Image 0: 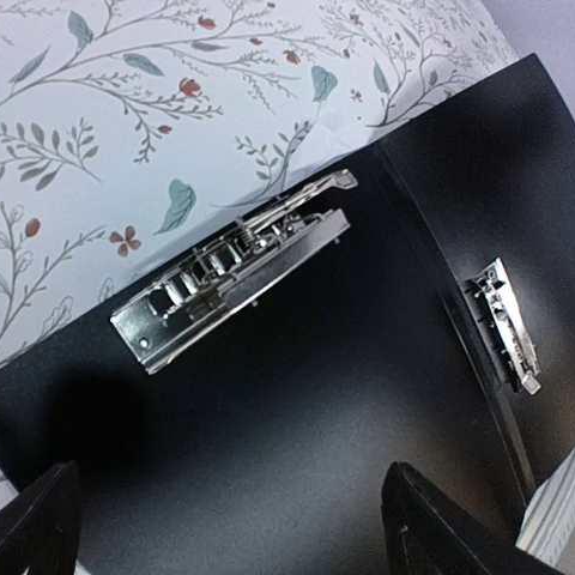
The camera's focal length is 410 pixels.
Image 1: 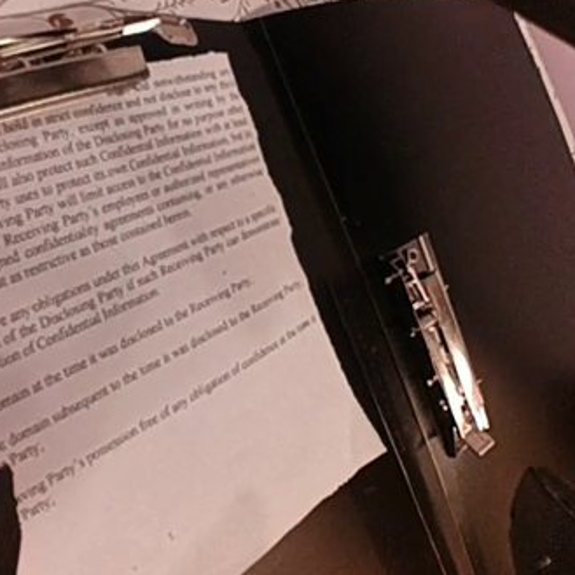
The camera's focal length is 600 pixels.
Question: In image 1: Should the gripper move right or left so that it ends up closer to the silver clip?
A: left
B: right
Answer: B

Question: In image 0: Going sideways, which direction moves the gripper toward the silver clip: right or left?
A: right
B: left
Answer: A

